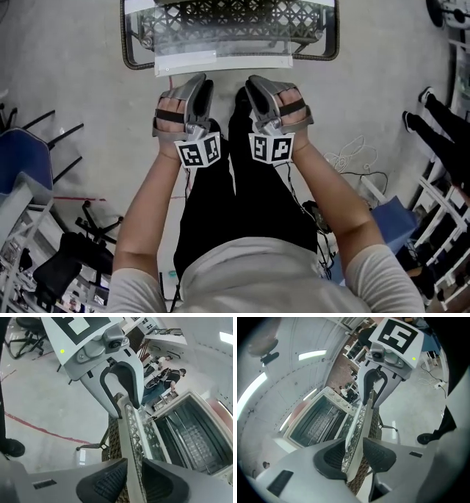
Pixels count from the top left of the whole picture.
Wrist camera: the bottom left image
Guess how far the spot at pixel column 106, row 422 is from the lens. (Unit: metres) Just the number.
1.21

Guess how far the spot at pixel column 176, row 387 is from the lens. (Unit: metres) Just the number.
2.98

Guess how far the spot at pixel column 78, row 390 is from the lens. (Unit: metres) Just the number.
1.22

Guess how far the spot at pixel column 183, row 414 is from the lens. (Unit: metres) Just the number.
0.37

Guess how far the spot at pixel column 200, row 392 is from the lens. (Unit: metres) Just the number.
2.05

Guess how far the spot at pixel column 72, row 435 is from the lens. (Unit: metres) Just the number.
0.78

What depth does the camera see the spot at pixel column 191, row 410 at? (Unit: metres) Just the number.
0.34

